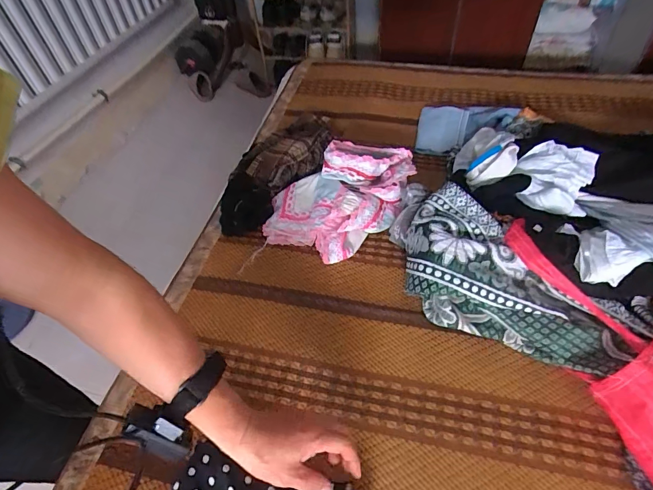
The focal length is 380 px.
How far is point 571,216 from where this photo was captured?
64.9cm

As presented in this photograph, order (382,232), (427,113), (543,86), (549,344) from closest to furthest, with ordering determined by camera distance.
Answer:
(549,344)
(382,232)
(427,113)
(543,86)

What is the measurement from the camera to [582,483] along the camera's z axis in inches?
18.33

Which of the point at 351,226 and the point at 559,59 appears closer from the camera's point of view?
the point at 351,226

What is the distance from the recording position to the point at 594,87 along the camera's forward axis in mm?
1124

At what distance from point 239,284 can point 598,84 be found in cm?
120.1

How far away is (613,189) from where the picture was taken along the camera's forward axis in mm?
677

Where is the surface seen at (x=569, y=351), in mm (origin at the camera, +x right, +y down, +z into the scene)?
(333, 146, 521)

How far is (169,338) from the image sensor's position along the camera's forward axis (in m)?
0.372

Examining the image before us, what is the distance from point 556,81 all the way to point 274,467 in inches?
50.95

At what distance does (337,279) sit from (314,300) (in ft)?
0.187

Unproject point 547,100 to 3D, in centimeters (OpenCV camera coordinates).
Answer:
(63.6, -41.5, 109.4)

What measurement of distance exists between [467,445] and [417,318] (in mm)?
188

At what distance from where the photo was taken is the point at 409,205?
0.674m

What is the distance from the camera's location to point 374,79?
3.573 feet

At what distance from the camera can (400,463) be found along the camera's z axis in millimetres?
487

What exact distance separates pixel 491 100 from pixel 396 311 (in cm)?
84.1

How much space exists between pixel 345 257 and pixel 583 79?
1044mm

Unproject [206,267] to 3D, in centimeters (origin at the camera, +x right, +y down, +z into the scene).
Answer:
(-22.3, 4.1, 70.8)

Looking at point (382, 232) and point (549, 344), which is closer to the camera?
point (549, 344)

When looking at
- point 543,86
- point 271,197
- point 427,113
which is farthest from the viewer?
point 543,86

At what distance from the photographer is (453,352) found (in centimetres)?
57.8

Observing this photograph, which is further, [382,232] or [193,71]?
[193,71]
